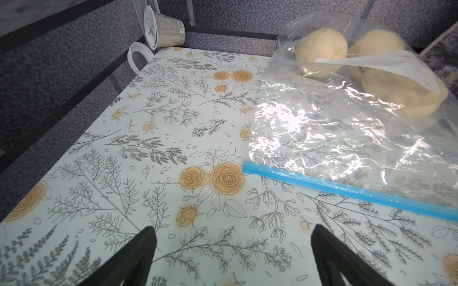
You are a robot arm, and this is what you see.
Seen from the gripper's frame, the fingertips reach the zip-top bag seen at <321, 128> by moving 10.3 cm to the right, 1.8 cm up and 10.8 cm forward.
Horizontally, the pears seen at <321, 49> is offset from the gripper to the right.
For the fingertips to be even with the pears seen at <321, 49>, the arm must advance 23.1 cm.
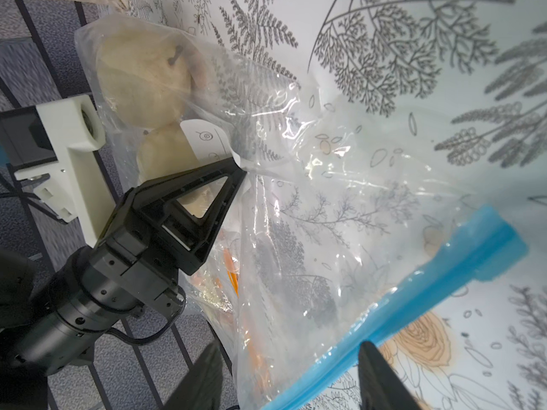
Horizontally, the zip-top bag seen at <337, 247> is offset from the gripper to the right.
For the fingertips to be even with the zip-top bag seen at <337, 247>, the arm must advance 7.5 cm.
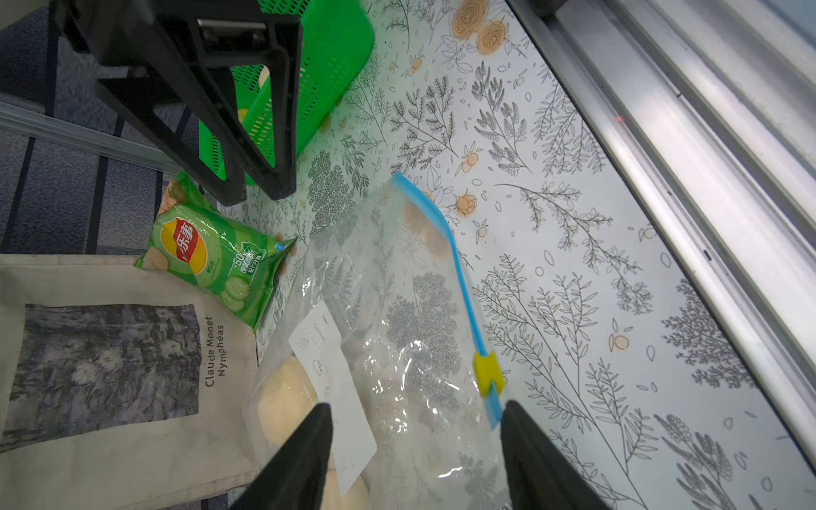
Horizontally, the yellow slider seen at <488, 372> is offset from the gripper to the right.
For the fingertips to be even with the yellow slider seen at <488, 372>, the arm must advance 9.8 cm.
